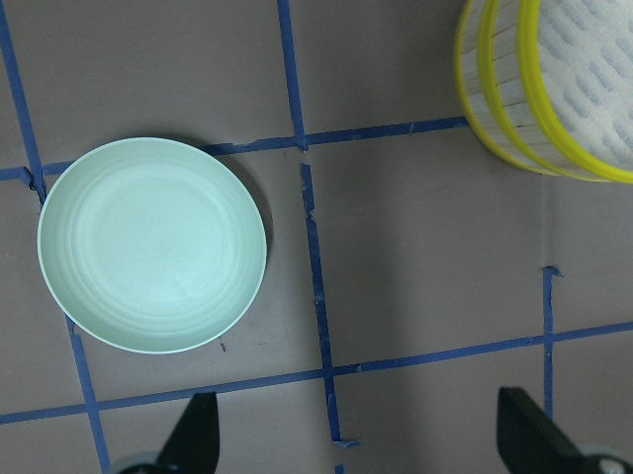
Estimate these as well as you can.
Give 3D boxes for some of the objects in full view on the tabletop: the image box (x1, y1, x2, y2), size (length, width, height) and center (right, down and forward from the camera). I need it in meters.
1. light green plate: [38, 138, 266, 354]; [0.198, 0.198, 0.019]; [-0.152, 0.011, 0.435] m

